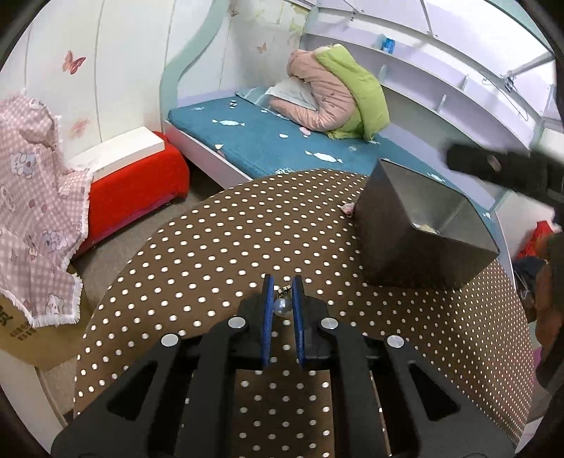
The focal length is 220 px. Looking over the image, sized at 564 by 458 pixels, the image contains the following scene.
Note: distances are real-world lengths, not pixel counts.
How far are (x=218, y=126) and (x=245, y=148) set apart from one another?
0.252 m

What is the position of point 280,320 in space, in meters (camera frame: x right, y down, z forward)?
(-0.001, 0.061, 0.132)

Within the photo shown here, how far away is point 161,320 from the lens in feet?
0.369

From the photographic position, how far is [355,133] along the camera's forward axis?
3.774 ft

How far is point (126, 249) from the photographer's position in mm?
845

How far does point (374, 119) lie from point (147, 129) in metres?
1.249

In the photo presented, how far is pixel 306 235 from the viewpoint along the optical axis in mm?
189

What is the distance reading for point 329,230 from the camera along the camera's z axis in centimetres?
19.9

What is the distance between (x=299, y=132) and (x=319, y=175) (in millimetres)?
903

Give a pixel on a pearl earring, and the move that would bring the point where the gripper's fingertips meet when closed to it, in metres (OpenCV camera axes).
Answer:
(282, 307), offset (0.001, 0.011, -0.013)

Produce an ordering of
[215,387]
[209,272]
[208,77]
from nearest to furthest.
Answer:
1. [215,387]
2. [209,272]
3. [208,77]

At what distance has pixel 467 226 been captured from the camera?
7.30 inches

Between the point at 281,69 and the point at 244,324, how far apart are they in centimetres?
185.7

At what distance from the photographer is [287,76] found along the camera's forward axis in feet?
4.932

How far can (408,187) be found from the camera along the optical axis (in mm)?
183

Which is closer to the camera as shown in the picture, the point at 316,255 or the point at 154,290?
the point at 154,290

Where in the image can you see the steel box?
(416,242)

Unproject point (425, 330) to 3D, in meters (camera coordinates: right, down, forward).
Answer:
(0.123, 0.090, 0.140)

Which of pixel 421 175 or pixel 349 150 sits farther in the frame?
pixel 349 150

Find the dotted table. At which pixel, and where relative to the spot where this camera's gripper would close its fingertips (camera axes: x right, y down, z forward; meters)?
(211,246), offset (-0.054, -0.019, 0.030)
